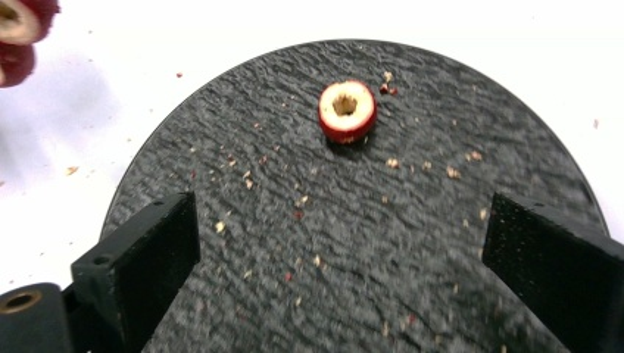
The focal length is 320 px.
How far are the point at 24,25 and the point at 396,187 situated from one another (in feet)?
0.541

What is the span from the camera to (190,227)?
0.290ft

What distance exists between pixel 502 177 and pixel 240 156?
0.124 m

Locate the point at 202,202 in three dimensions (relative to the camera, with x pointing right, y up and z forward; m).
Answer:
(-0.055, -0.013, 0.161)

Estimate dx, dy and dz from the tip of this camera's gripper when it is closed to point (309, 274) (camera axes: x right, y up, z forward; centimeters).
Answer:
(-0.9, -3.7, 2.8)

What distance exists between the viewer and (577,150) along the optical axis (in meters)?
0.154

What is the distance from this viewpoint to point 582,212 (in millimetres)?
121

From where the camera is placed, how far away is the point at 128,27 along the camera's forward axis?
9.99 inches

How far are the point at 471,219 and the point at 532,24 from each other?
0.138 m

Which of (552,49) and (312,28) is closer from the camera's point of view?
(552,49)

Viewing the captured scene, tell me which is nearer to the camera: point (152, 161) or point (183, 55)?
point (152, 161)

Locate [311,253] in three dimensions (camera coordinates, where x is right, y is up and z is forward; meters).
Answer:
(0.000, -0.035, 0.144)

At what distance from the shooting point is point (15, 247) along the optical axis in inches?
7.10

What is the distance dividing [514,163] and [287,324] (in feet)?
0.390

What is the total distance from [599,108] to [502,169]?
7.3 centimetres

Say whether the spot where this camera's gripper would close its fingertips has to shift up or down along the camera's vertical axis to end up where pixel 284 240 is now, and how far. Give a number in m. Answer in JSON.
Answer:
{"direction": "down", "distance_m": 0.023}

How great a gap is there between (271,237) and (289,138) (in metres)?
0.053

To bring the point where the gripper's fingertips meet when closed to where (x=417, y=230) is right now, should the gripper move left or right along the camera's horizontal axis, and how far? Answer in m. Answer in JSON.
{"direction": "right", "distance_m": 0.038}

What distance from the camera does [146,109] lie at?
21.1 cm

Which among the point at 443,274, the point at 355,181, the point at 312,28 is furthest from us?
the point at 312,28

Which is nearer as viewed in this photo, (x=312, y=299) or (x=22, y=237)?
(x=312, y=299)

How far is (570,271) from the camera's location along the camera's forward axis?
6.5cm

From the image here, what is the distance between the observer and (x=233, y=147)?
0.558 feet

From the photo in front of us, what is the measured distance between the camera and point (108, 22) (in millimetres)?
261

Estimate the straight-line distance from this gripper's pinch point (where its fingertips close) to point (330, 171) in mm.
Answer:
48

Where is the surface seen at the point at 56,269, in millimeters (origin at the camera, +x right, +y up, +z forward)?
(-137, -51, 170)

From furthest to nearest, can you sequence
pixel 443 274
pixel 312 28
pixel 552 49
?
pixel 312 28
pixel 552 49
pixel 443 274
